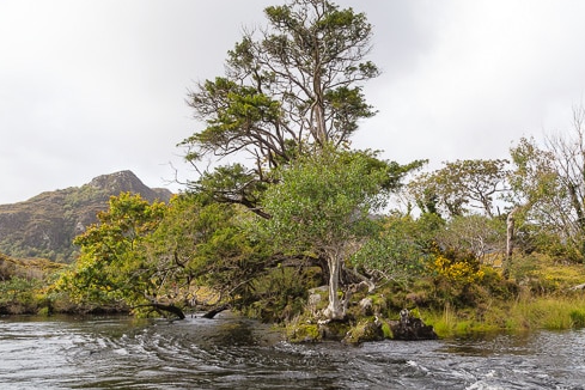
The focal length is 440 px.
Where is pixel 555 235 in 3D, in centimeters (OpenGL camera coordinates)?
(1529, -232, -2448)

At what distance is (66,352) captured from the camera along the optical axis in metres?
16.8

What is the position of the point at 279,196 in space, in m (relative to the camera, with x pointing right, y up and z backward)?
(-0.52, -0.08, -18.79)

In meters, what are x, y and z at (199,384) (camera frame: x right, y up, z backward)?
(-2.25, -4.61, -10.85)

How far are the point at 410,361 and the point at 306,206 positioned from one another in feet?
24.2

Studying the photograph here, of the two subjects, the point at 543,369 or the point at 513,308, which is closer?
the point at 543,369

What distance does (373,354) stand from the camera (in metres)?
14.4

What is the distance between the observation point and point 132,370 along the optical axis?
13035mm

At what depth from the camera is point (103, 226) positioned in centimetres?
4254

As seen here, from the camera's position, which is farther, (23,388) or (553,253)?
(553,253)

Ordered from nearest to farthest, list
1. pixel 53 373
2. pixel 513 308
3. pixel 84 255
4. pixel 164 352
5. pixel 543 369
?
pixel 543 369, pixel 53 373, pixel 164 352, pixel 513 308, pixel 84 255

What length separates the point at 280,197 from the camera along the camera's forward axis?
61.3ft

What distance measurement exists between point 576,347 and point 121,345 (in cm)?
1717

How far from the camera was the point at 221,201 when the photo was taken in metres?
27.6

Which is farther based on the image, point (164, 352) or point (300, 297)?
point (300, 297)

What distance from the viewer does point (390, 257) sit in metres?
18.1

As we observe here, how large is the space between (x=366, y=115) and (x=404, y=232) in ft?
38.5

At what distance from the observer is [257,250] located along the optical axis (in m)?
23.7

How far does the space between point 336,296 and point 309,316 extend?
223 cm

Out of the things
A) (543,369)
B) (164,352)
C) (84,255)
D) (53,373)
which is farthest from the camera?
(84,255)

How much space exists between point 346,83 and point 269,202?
14708 mm

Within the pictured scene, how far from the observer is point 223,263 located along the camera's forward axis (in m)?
23.1

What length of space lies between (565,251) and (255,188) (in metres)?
20.3
